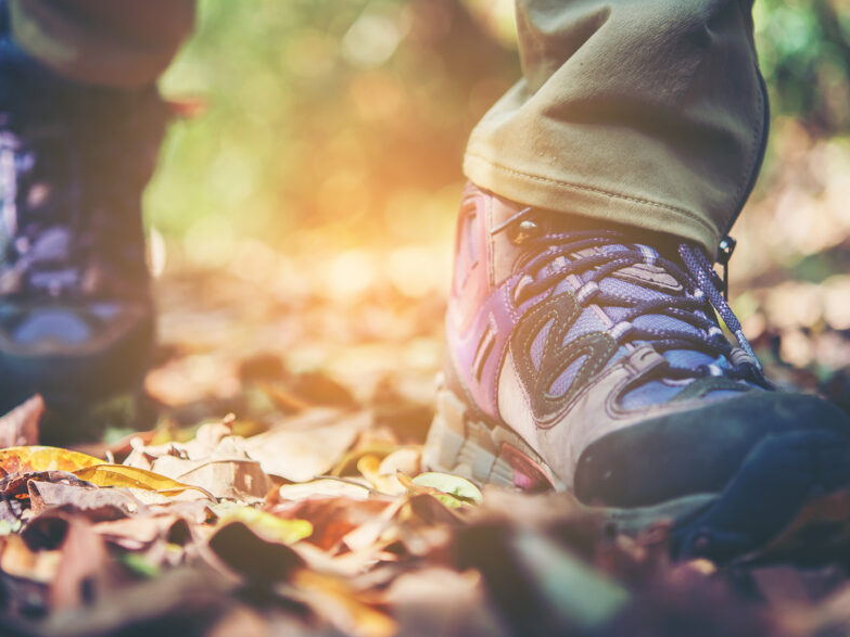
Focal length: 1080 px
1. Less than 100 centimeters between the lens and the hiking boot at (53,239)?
yes
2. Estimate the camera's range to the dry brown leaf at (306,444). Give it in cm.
about 46.9 centimeters
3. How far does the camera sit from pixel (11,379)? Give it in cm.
about 51.0 centimeters
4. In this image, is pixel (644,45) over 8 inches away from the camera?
yes
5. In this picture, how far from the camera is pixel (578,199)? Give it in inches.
about 15.8 inches
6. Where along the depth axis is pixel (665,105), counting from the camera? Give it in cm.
about 39.9 centimeters
